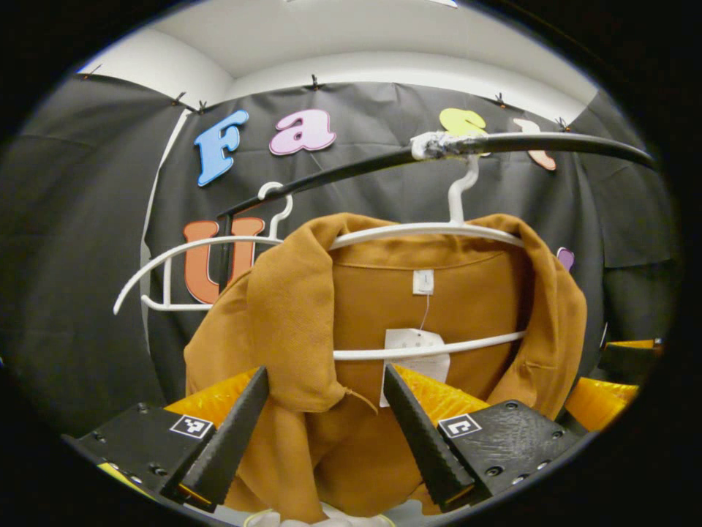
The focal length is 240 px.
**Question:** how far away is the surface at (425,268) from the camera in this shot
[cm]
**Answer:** 15.7

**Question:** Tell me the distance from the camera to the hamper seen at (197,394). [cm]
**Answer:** Not in view.

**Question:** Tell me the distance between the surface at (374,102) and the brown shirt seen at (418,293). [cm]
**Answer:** 81.4

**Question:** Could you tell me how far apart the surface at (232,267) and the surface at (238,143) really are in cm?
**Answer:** 48.1

